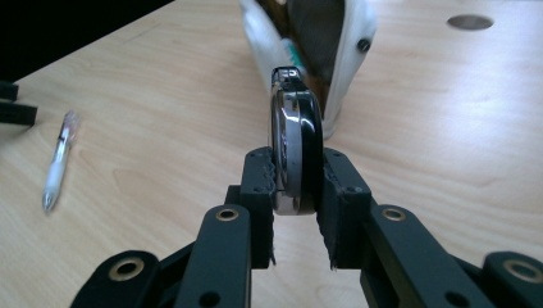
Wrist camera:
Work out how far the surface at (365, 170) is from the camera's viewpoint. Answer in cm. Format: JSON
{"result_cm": 21.4}

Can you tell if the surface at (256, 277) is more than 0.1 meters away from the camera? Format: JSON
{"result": true}

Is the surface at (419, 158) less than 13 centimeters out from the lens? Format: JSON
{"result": false}

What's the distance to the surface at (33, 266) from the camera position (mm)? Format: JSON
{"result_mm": 197}

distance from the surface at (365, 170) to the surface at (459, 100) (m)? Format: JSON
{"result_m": 0.123}

